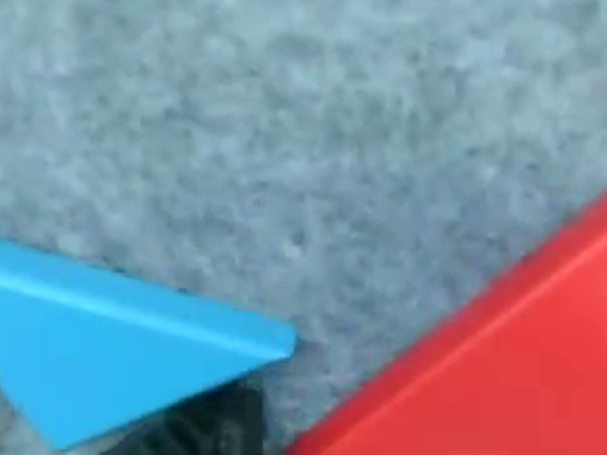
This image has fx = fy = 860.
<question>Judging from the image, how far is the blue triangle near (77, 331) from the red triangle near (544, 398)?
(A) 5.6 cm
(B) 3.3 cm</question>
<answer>A</answer>
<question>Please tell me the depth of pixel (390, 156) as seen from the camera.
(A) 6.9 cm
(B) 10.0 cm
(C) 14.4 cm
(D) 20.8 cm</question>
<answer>B</answer>
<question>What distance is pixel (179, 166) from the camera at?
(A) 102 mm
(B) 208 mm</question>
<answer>A</answer>
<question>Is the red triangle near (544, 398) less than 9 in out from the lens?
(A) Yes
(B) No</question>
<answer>A</answer>
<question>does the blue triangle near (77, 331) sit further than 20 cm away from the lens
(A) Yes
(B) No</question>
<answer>B</answer>
